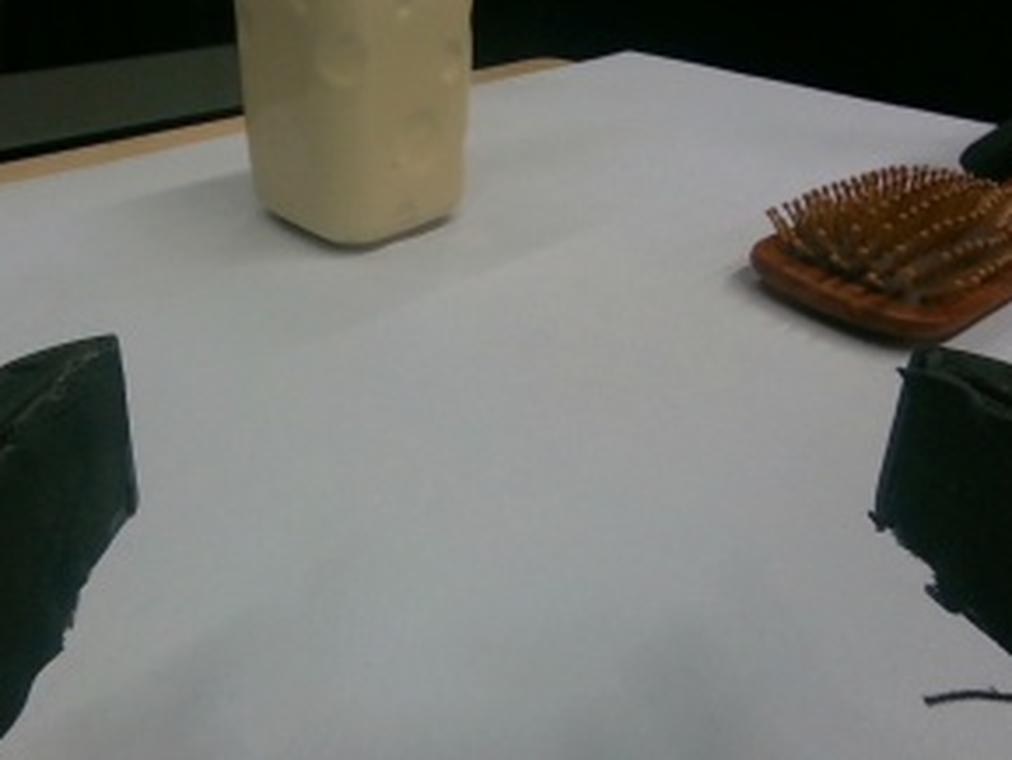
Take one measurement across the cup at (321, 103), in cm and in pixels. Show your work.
Actual span ≈ 9.9 cm
Edges: (243, 103), (467, 103)
Span in pixels = 467 − 243 = 224 px
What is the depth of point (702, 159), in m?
0.468
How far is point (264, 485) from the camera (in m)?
0.212
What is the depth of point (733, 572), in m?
0.190
